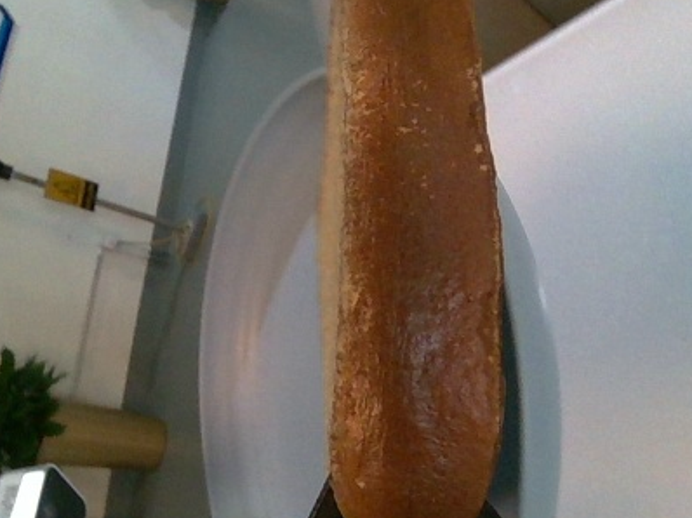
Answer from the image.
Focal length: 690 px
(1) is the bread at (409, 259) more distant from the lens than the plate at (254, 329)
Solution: no
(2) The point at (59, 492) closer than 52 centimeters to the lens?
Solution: yes
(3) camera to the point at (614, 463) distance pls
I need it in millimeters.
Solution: 495 millimeters
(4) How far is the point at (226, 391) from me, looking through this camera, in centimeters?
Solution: 29.9 centimeters
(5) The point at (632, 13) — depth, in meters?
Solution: 0.614 meters
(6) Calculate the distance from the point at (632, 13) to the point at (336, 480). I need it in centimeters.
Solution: 63.7 centimeters
